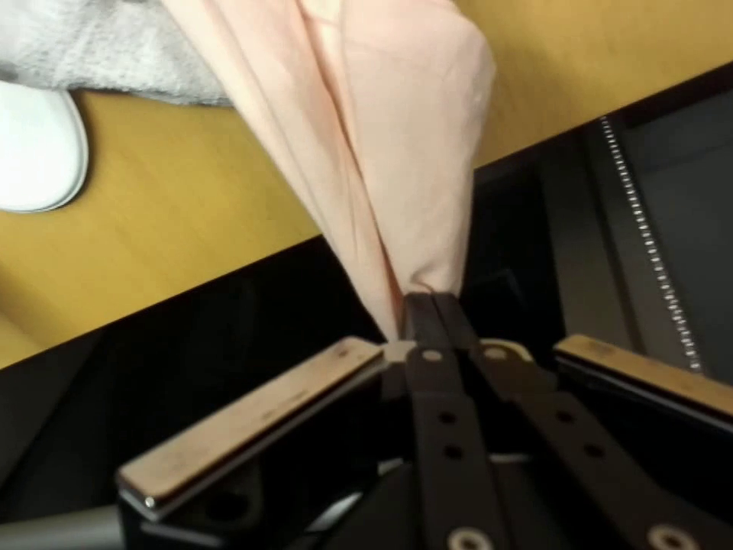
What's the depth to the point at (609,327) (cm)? That's 29.3 cm.
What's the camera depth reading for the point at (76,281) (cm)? Close to 50.4 cm.
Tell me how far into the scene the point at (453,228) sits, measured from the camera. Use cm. Its depth is about 17.7 cm.
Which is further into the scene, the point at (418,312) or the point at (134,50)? The point at (134,50) is deeper.
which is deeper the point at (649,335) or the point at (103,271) The point at (103,271), I'd say.
